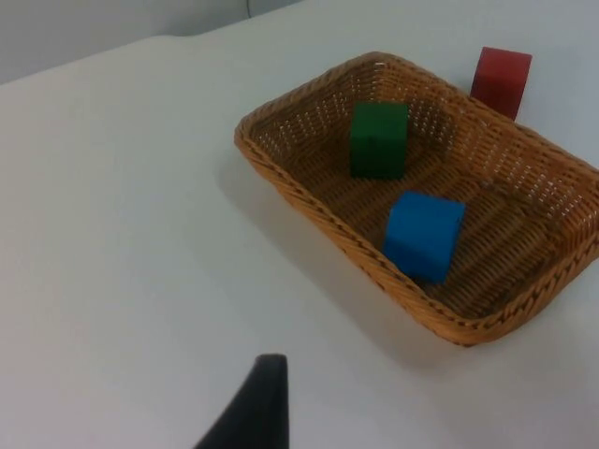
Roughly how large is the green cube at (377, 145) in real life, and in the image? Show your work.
Physical size ≈ 6.8 cm
Endpoints: (377, 178), (379, 103)
Size in pixels = √((379 - 377)² + (178 - 103)²) = 75 px
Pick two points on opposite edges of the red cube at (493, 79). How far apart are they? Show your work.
Physical size ≈ 4.7 cm
Endpoints: (475, 75), (523, 87)
Size in pixels = √((523 - 475)² + (87 - 75)²) = 49 px
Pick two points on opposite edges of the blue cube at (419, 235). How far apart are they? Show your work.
Physical size ≈ 5.1 cm
Endpoints: (387, 227), (455, 245)
Size in pixels = √((455 - 387)² + (245 - 227)²) = 70 px
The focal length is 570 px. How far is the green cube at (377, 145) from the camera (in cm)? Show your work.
Distance from the camera = focal length × physical size / size in pixels = 570 × 6.8 / 75 = 51.7 cm
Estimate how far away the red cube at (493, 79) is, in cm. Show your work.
Distance from the camera = focal length × physical size / size in pixels = 570 × 4.7 / 49 = 54.7 cm
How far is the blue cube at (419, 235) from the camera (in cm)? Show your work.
Distance from the camera = focal length × physical size / size in pixels = 570 × 5.1 / 70 = 41.5 cm
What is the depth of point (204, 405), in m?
0.413
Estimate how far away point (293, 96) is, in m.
0.536
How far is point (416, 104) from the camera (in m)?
0.559
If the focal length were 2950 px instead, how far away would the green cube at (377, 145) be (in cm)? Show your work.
Distance from the camera = focal length × physical size / size in pixels = 2950 × 6.8 / 75 = 267.5 cm
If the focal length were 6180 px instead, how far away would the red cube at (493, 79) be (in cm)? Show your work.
Distance from the camera = focal length × physical size / size in pixels = 6180 × 4.7 / 49 = 592.8 cm
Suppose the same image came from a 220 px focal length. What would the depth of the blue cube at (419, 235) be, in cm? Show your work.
Distance from the camera = focal length × physical size / size in pixels = 220 × 5.1 / 70 = 16.0 cm
